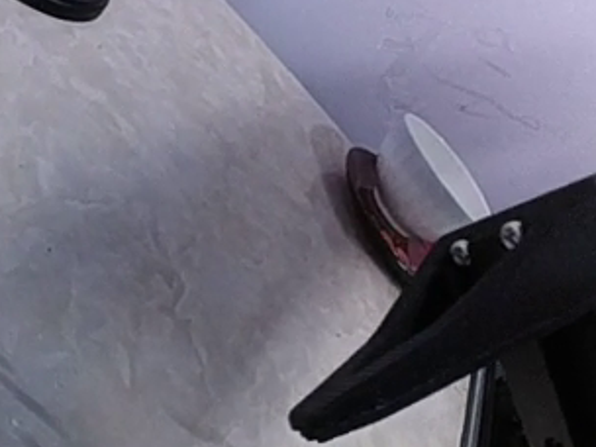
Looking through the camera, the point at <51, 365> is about 0.240m away.
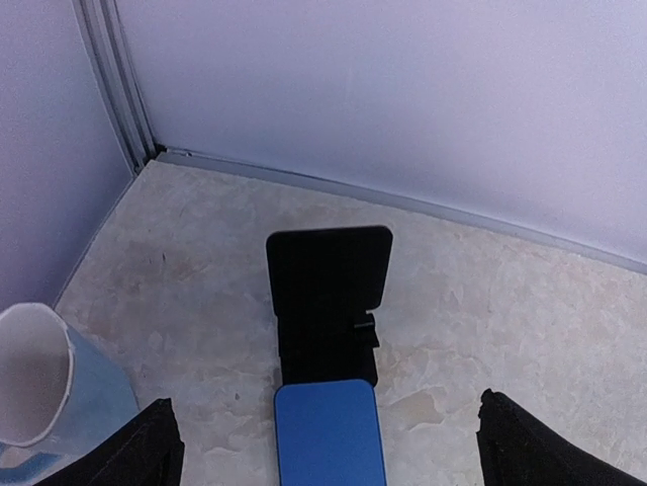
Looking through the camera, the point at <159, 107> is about 0.367m away.
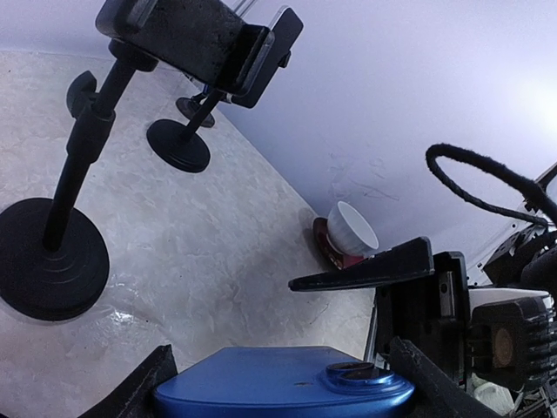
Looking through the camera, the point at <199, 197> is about 0.421m away.
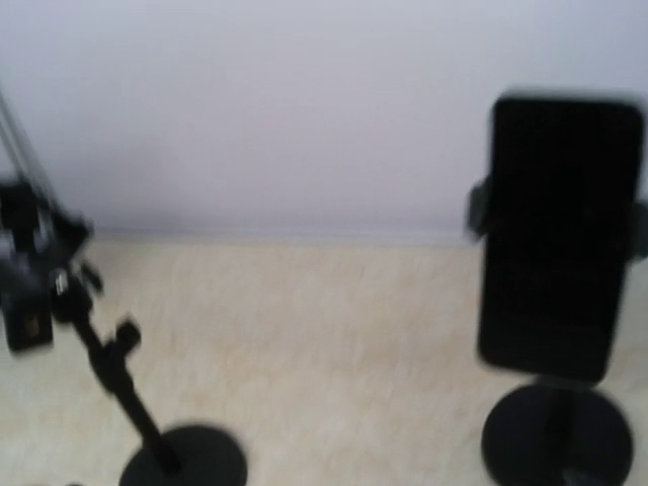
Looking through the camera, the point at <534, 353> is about 0.253m away.
